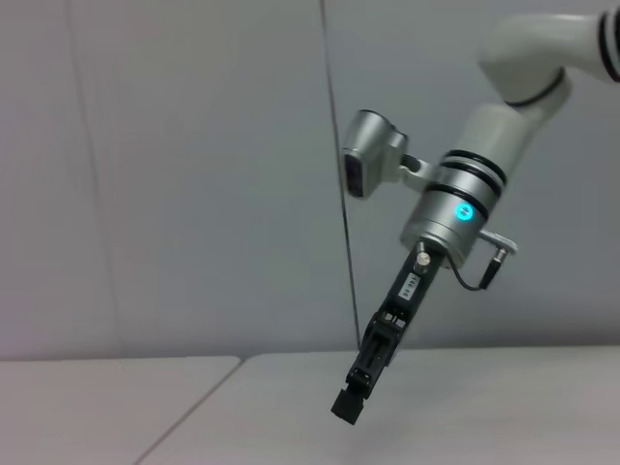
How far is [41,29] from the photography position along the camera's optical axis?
0.849m

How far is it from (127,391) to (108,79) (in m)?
0.430

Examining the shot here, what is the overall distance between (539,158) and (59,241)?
69.0cm

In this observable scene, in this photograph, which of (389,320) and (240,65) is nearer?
(389,320)

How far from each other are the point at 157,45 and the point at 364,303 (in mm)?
453

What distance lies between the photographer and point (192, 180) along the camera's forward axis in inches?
32.90

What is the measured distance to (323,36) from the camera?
0.754m

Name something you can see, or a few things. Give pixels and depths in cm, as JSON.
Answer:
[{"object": "table", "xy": [484, 407], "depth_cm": 59.6}]

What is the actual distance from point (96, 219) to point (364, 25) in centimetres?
47.5

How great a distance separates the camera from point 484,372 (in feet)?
2.239

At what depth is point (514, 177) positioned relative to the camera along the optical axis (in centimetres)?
72.9

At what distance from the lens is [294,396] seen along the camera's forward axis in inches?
26.68

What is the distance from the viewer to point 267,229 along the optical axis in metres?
0.822

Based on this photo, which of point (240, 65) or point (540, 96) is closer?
point (540, 96)

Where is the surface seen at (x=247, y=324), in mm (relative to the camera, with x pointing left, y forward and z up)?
(81, 856, -129)

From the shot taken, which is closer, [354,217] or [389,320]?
[389,320]

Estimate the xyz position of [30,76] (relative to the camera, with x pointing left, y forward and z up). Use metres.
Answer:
(0.397, 0.866, 0.232)

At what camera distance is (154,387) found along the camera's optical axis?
0.763 m
